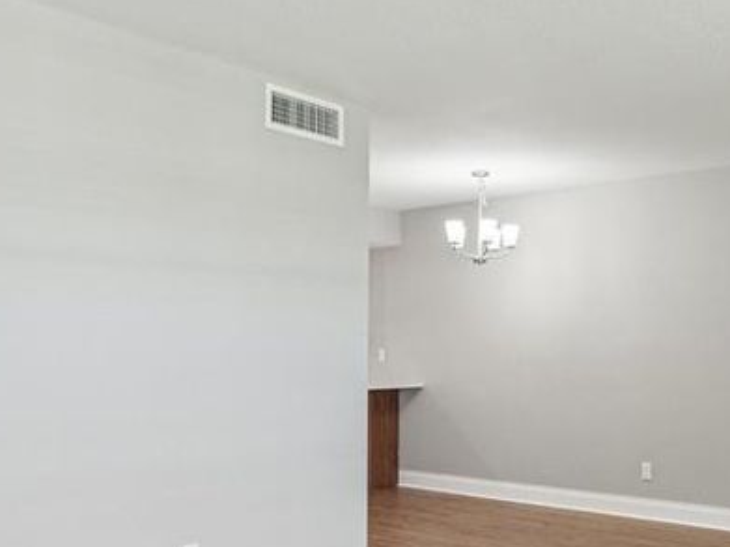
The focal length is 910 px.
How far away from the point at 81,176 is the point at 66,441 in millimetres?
991

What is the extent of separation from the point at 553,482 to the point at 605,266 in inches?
67.1

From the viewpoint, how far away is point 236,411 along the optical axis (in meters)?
4.05

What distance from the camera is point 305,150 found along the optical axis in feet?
14.5

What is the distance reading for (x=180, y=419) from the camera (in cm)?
385

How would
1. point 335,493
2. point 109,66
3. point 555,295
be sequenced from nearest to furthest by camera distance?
point 109,66, point 335,493, point 555,295

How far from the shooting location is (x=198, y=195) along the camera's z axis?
13.1 ft

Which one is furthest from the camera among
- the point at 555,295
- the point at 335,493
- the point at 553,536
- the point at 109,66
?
the point at 555,295

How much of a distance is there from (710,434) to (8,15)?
474 cm

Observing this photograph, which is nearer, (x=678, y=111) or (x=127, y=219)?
(x=127, y=219)

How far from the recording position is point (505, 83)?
424 centimetres

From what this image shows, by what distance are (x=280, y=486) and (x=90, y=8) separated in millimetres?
2129

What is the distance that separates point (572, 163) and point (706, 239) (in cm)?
108

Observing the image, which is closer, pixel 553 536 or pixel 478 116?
pixel 478 116

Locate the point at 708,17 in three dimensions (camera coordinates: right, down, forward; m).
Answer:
(1.28, -0.95, 3.31)

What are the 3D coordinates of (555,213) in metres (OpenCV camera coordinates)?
(1.48, -0.45, 6.89)

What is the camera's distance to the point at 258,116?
4.24 meters

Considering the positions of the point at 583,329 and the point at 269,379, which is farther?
the point at 583,329

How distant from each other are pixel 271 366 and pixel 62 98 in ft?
4.63

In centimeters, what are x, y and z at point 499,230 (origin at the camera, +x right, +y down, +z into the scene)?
(99, -30, 649)

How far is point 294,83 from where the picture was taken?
4340 millimetres

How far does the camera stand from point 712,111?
4.59 metres

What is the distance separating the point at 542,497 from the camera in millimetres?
6794
